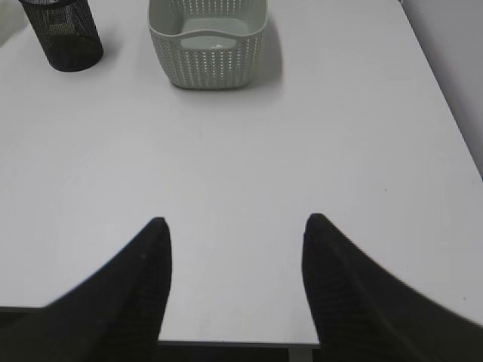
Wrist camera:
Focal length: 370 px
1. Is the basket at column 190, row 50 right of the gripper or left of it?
To center on the basket at column 190, row 50, the arm must translate left.
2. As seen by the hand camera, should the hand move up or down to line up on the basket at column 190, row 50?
Seen from the hand camera, aiming at the basket at column 190, row 50 calls for a shift up.
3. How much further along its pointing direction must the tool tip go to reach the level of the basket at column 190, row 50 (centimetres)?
Ignoring sideways offset, the basket at column 190, row 50 is ahead of the fingertips along the gripper's axis by 35.1 cm.
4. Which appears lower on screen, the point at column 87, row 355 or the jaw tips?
In the camera image, the point at column 87, row 355 appears lower than the jaw tips.
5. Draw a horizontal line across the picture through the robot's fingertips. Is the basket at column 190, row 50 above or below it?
In the picture, the basket at column 190, row 50 is above the robot's fingertips.
